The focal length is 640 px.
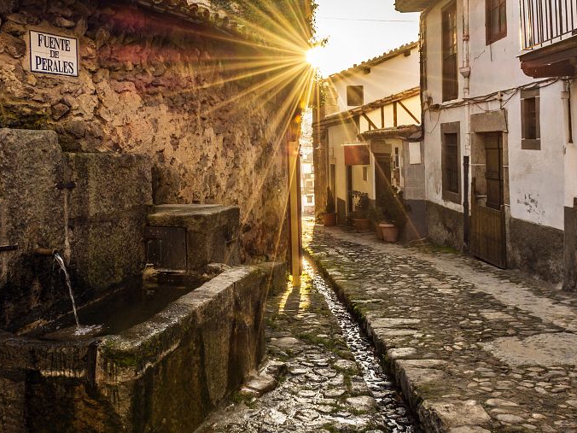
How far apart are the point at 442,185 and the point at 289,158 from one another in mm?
4793

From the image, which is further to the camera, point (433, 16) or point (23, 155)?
point (433, 16)

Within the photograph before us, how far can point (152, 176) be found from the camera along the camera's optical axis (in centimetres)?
582

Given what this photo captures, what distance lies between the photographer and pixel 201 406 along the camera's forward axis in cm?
388

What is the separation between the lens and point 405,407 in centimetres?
470

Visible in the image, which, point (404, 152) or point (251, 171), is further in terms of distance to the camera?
point (404, 152)

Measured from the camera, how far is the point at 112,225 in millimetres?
4704

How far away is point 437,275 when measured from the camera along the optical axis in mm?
9541

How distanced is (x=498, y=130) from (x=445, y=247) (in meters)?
3.35

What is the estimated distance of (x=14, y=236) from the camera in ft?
12.1

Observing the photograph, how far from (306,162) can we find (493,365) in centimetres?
5149

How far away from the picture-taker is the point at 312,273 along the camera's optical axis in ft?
36.8

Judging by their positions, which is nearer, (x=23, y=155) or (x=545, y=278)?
(x=23, y=155)

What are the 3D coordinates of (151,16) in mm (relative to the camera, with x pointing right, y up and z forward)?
(-1199, 1747, 5529)

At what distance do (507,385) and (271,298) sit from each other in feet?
14.0

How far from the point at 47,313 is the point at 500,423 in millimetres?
2904

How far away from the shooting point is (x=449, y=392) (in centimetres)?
447

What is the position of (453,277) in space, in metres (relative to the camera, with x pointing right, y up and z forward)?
(2.40, -0.88, 9.36)

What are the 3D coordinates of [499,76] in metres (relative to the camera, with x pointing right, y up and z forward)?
(3.37, 2.24, 10.28)

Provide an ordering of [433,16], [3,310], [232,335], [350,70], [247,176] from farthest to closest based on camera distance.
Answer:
[350,70]
[433,16]
[247,176]
[232,335]
[3,310]

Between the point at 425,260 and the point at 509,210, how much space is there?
1749mm

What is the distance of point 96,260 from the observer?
14.9 feet

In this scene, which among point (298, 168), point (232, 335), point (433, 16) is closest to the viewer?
point (232, 335)
